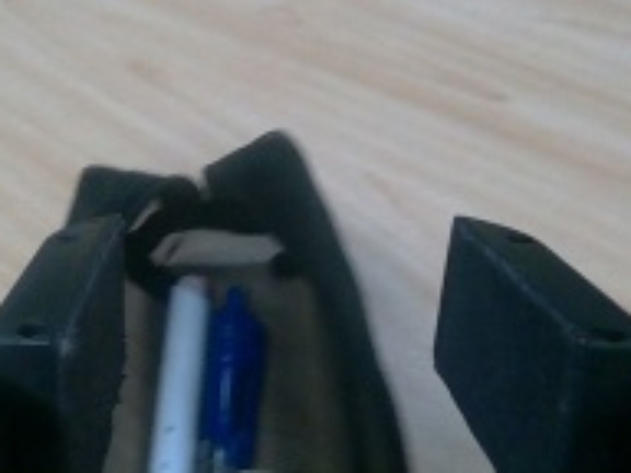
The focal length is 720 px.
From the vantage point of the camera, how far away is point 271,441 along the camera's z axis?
21.2 centimetres

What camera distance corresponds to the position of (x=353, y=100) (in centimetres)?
28.5

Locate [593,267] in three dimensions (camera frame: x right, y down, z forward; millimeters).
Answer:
(87, 10, 241)

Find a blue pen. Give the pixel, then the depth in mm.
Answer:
(228,392), 212 mm

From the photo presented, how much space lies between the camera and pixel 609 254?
24.4cm

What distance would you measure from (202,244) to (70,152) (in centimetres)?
8.0

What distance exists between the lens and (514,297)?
3.46 inches

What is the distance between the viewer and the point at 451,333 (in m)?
0.11

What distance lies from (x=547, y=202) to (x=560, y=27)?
87 mm

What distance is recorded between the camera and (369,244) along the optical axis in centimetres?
24.9

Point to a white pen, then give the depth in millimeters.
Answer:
(172,458), 199 millimeters

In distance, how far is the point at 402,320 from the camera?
0.23m

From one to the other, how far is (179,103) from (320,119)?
59 mm

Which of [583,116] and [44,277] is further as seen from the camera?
[583,116]

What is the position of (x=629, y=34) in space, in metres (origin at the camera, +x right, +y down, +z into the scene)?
(0.120, -0.079, 0.298)

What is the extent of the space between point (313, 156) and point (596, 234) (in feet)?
0.33

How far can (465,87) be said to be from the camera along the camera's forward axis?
0.941 feet

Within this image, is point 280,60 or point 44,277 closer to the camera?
point 44,277

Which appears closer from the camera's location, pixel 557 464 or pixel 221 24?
pixel 557 464
